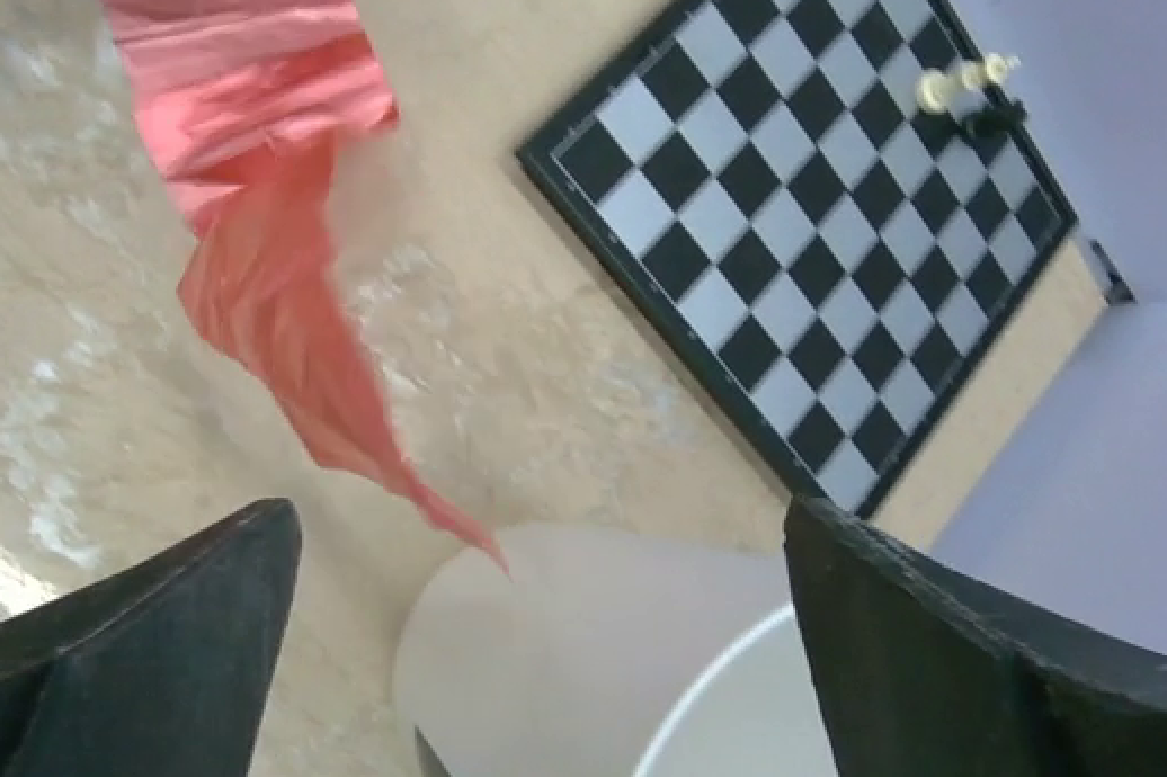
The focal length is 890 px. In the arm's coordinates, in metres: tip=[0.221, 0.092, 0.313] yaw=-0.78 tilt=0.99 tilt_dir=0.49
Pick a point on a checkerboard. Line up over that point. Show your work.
Checkerboard: pixel (825, 248)
Where the gripper would land: (280, 472)
Offset right in the image ≈ 0.316 m
Offset up in the image ≈ 0.134 m
Image right, in the arm's axes = (cos(yaw), sin(yaw)) = (cos(-0.78), sin(-0.78)) = (0.711, -0.703)
Image up, in the arm's axes = (-sin(yaw), cos(yaw)) = (0.703, 0.711)
Move = offset right × image right + offset up × image up = 0.316 × (0.711, -0.703) + 0.134 × (0.703, 0.711) = (0.319, -0.127) m
Target = tip + move = (0.221, 0.092) + (0.319, -0.127) = (0.540, -0.035) m
Distance to move = √(0.319² + (-0.127)²) = 0.343 m
Lined up already (within 0.02 m)? 0.343 ≥ 0.02, so no
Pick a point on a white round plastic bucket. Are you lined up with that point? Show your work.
White round plastic bucket: pixel (609, 708)
Where the gripper would land: (280, 472)
Offset right in the image ≈ 0.065 m
Offset up in the image ≈ -0.064 m
Image right, in the arm's axes = (cos(yaw), sin(yaw)) = (cos(-0.78), sin(-0.78)) = (0.711, -0.703)
Image up, in the arm's axes = (-sin(yaw), cos(yaw)) = (0.703, 0.711)
Move = offset right × image right + offset up × image up = 0.065 × (0.711, -0.703) + (-0.064) × (0.703, 0.711) = (0.001, -0.091) m
Target = tip + move = (0.221, 0.092) + (0.001, -0.091) = (0.222, 0.001) m
Distance to move = √(0.001² + (-0.091)²) = 0.091 m
Lined up (within 0.02 m)? 0.091 ≥ 0.02, so no
